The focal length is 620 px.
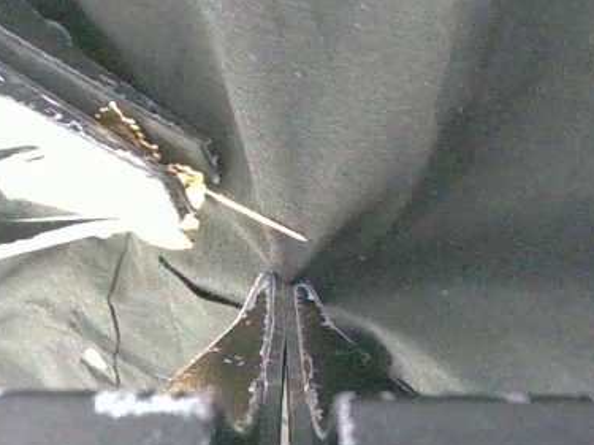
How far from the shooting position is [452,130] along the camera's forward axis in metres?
0.127

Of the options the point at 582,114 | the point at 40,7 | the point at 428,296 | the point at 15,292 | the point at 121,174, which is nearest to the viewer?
the point at 582,114

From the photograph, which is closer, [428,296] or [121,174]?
[121,174]

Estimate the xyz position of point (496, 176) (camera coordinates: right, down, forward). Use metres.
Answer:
(0.042, -0.010, 0.131)

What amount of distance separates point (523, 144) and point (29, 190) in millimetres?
115

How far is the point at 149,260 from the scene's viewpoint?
23.5 cm

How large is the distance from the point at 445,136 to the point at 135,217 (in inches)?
2.86

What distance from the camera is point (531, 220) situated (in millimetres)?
133

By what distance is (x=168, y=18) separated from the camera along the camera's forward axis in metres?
0.154

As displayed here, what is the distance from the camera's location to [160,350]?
0.842ft

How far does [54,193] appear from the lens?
148mm

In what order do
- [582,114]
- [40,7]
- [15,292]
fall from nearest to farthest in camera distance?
[582,114] → [40,7] → [15,292]

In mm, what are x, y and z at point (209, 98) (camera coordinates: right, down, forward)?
(-22, -31, 155)

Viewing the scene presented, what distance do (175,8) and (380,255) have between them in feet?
0.261

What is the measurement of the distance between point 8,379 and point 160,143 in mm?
294

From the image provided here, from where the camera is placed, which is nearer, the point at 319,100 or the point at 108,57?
the point at 319,100

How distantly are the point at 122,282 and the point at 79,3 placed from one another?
0.394 feet

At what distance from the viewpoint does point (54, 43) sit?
0.490 ft

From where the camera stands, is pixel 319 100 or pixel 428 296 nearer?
pixel 319 100

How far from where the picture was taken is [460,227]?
0.465ft

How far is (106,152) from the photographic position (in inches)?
5.26

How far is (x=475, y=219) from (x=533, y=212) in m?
0.012

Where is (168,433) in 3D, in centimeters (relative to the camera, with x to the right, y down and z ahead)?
(-0.7, 1.1, 3.4)
